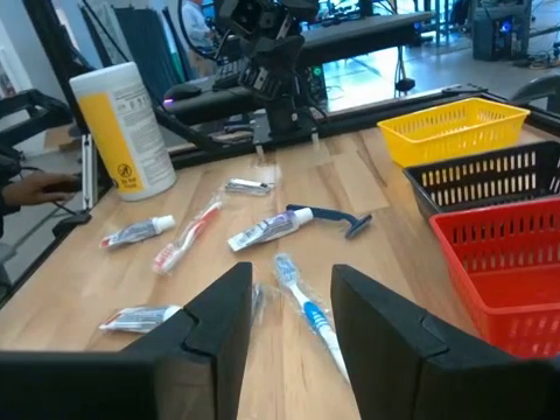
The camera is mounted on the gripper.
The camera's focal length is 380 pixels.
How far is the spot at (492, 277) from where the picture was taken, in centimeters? 31.5 cm
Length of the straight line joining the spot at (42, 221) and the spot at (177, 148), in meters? 0.283 m
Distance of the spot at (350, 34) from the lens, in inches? 40.4 in
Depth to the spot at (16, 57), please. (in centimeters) 359.0 cm
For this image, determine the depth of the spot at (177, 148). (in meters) 0.772 m
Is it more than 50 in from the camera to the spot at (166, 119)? Nope
